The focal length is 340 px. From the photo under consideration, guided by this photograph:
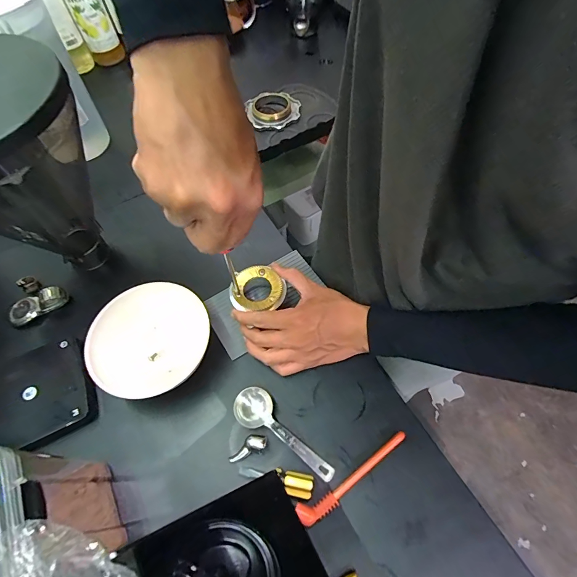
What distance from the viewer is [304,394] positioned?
0.422 metres

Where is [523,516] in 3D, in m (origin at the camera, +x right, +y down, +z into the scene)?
(0.755, 0.733, 1.103)

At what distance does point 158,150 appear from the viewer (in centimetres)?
20.1

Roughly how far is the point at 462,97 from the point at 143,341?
418 millimetres

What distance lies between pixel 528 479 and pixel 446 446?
0.269 m

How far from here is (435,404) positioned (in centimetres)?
129.1

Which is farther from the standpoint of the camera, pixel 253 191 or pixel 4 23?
pixel 4 23

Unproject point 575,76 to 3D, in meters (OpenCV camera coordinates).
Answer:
(0.119, -0.088, 0.143)

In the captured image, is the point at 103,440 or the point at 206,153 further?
the point at 103,440

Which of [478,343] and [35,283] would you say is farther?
[35,283]

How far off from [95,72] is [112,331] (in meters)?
0.713

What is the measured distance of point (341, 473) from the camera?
37.5cm

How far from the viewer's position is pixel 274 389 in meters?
0.426

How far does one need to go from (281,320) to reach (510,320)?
0.795ft

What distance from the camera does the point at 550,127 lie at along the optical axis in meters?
0.160

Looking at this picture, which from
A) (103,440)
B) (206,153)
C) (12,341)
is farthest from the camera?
(12,341)

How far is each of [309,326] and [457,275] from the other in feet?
0.535

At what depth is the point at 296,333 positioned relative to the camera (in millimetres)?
392

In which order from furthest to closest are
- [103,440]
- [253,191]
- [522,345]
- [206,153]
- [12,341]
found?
[12,341], [103,440], [522,345], [253,191], [206,153]

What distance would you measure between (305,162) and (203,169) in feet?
2.402

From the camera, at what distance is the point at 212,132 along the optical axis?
20.5cm

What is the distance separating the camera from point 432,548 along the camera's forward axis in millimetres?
340

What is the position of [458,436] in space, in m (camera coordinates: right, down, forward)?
(0.609, 0.530, 1.227)
